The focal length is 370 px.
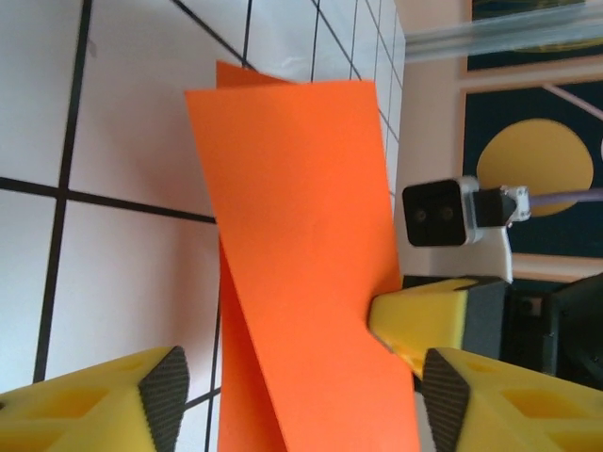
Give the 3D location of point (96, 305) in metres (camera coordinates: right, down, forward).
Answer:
(-0.080, 0.031, 0.146)

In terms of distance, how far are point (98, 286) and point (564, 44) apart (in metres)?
0.83

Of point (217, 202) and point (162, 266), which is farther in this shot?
point (162, 266)

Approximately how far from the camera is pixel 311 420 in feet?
0.44

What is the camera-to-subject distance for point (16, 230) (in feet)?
0.39

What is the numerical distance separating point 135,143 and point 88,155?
0.02 meters

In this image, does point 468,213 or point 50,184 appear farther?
point 468,213

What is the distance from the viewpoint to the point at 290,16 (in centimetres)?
27.9

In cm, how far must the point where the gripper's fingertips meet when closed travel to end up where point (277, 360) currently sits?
3.7

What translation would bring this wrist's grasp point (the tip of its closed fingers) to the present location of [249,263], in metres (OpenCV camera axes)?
(-0.018, -0.023, 0.029)

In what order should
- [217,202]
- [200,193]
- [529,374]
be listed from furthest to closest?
1. [200,193]
2. [217,202]
3. [529,374]

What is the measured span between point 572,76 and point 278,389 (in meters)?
0.78

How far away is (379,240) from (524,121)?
663mm

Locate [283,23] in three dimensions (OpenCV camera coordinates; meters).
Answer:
(-0.012, -0.149, 0.269)

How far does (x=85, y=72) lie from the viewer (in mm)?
137

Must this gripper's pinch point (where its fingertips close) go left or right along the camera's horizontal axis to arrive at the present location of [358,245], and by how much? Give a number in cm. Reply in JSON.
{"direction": "right", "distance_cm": 2.3}

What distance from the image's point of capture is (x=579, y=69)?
647 millimetres

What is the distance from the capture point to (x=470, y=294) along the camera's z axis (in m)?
0.16

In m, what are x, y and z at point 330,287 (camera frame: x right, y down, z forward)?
(0.012, 0.023, 0.143)

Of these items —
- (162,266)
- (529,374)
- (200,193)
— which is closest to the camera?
(529,374)

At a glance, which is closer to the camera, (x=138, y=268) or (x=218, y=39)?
(x=138, y=268)

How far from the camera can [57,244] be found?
0.430 feet

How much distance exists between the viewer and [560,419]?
6.0 centimetres

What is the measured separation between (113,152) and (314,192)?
0.08 metres

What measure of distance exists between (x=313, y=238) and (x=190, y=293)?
0.09 m

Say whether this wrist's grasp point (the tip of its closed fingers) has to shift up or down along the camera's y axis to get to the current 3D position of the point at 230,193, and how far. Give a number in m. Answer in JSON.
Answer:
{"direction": "up", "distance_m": 0.045}

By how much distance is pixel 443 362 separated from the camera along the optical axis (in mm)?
82
